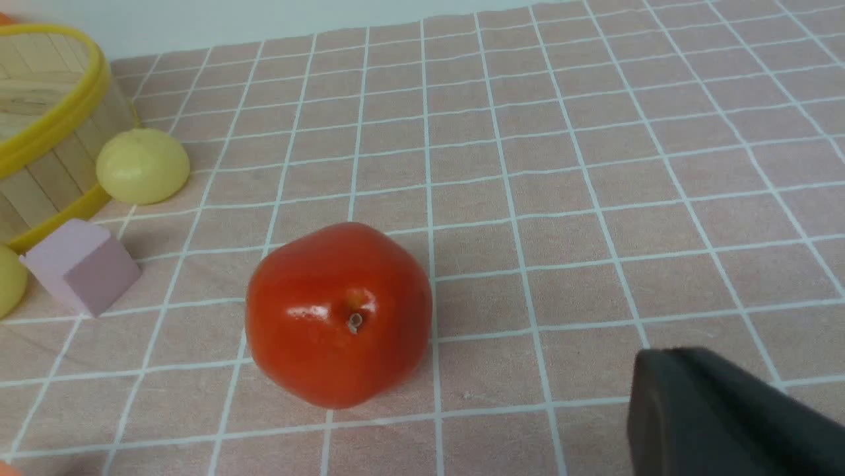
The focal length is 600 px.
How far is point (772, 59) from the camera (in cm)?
41.6
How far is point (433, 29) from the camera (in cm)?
51.6
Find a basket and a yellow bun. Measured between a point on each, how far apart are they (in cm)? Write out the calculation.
Basket: at (46, 172), depth ~ 35.4 cm
Yellow bun: at (142, 165), depth ~ 36.7 cm
Difference in the image plane ~ 5.1 cm
Depth difference = 36.7 - 35.4 = 1.3 cm
Total distance = sqrt(difference in the image plane**2 + depth difference**2) = sqrt(5.1**2 + 1.3**2) = 5.3 cm
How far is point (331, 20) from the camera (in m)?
0.530
